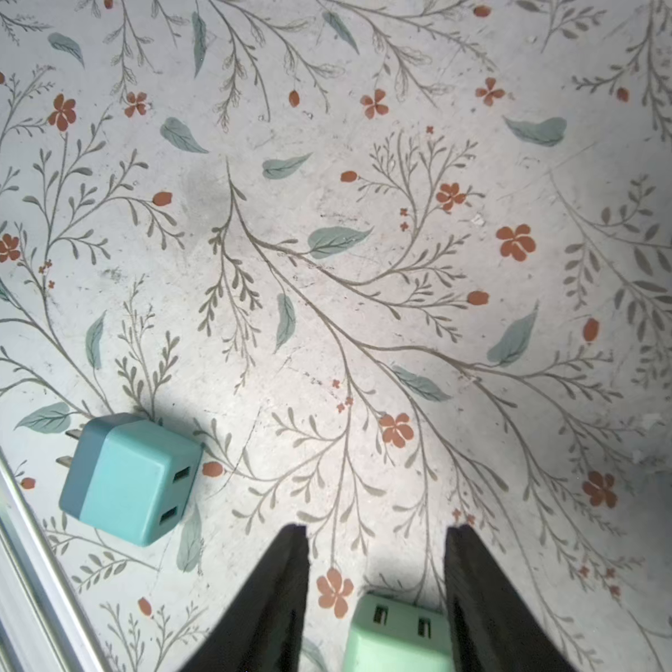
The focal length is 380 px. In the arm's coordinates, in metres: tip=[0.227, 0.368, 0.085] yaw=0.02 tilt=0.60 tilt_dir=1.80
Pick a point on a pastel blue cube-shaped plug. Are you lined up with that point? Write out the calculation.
Pastel blue cube-shaped plug: at (125, 493)
Spot straight below the gripper: (408, 473)
Gap right in the picture ≈ -0.119 m
Gap up in the picture ≈ -0.007 m
Picture right, in the arm's axes = (cos(yaw), sin(yaw)) = (cos(0.02), sin(0.02)) = (1.000, 0.020)
Picture up, in the arm's axes = (-sin(yaw), cos(yaw)) = (-0.020, 1.000)
Move = gap right · picture right + gap up · picture up = -0.119 · (1.000, 0.020) + (-0.007) · (-0.020, 1.000) = (-0.119, -0.009) m
New position = tip + move = (0.227, 0.368) + (-0.119, -0.009) = (0.108, 0.359) m
Length of the move = √((-0.119)² + (-0.009)²) = 0.119 m
Lined up (within 0.02 m)? 0.119 ≥ 0.02, so no
